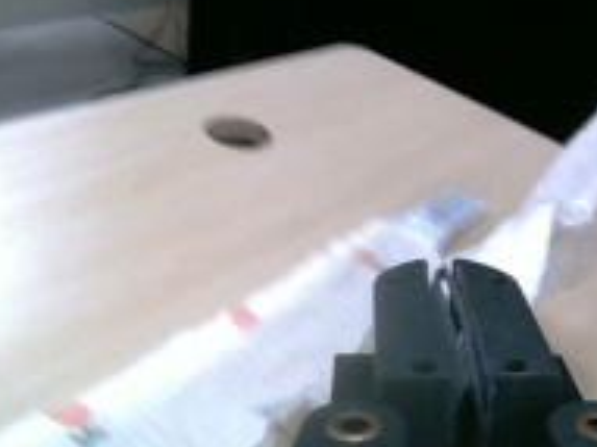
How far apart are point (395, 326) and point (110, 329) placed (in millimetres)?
264

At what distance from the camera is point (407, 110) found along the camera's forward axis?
0.604 metres

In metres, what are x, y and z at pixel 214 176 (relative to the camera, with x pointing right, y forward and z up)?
(-0.054, 0.456, 0.030)

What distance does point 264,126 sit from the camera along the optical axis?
52.7 cm

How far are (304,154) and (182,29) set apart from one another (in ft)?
5.695

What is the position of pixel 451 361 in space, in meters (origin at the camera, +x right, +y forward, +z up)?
(0.019, 0.082, -0.017)

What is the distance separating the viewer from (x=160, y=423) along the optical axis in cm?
29.0

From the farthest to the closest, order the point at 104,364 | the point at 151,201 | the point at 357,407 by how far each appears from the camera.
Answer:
the point at 151,201, the point at 104,364, the point at 357,407

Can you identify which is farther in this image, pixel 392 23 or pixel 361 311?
pixel 392 23

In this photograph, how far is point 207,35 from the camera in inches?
59.98

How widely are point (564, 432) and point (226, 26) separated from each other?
4.898 ft

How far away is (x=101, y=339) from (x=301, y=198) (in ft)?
0.575

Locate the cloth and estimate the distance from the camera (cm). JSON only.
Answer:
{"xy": [229, 370], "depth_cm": 32.0}

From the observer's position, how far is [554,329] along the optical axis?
1.253 feet

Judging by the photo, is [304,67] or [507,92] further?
[507,92]

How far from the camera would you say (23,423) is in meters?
0.279

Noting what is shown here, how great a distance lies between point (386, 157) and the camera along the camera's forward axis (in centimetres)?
52.2

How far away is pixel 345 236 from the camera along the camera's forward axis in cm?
42.6
